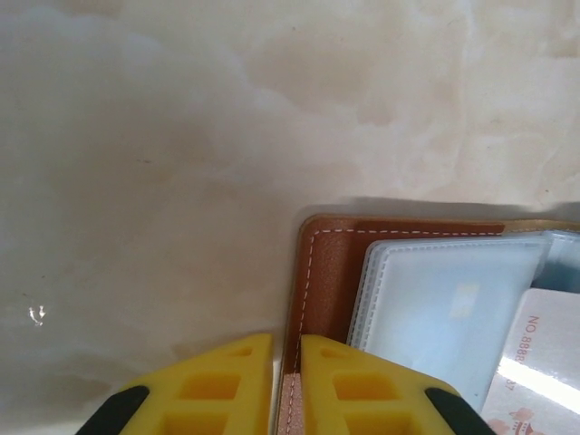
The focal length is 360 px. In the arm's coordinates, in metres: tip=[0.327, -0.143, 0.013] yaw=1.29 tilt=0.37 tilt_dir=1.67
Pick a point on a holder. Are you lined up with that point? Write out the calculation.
Holder: at (331, 263)
Going straight down, the gripper lands at: (287, 350)
Offset right in the image ≈ 0.011 m
Offset up in the image ≈ 0.025 m
Image right, in the arm's axes = (cos(yaw), sin(yaw)) = (cos(1.29), sin(1.29)) = (0.277, 0.961)
Image up, in the arm's axes = (-sin(yaw), cos(yaw)) = (-0.961, 0.277)
Move = offset right × image right + offset up × image up = 0.011 × (0.277, 0.961) + 0.025 × (-0.961, 0.277) = (-0.021, 0.017) m
Target = tip + move = (0.327, -0.143) + (-0.021, 0.017) = (0.306, -0.126) m
Length of the move = √((-0.021)² + 0.017²) = 0.027 m
Lined up (within 0.02 m)? 0.027 ≥ 0.02, so no
